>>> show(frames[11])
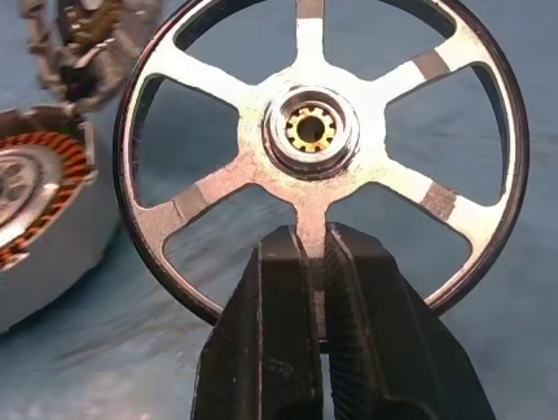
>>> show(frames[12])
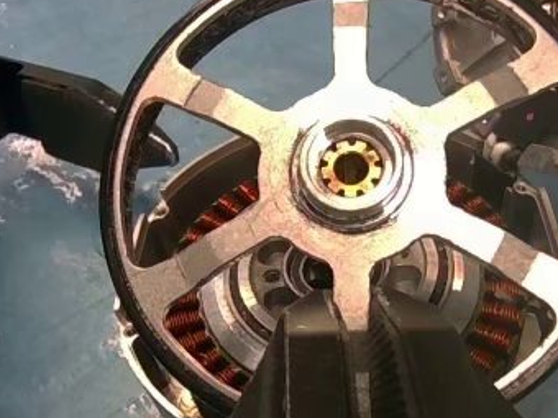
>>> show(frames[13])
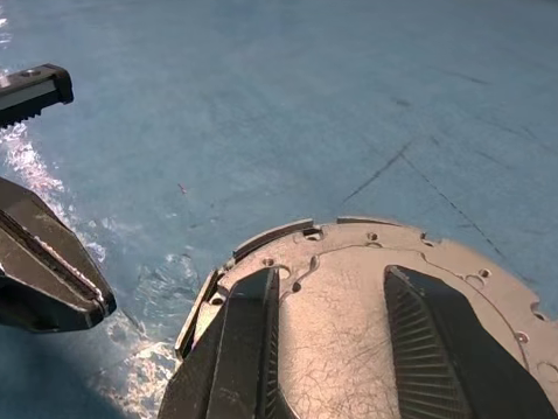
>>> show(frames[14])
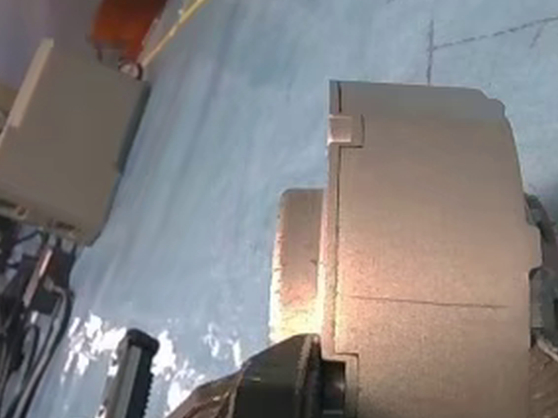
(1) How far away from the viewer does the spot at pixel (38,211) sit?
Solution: 82.0 centimeters
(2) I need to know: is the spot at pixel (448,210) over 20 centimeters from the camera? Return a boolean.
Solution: false
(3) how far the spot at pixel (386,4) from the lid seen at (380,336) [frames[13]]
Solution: 39.3 centimeters
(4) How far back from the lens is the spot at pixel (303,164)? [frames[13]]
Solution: 23.1 centimeters
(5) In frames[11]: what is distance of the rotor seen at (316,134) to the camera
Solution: 10.3 centimeters
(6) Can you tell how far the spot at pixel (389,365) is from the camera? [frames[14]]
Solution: 9.1 centimeters
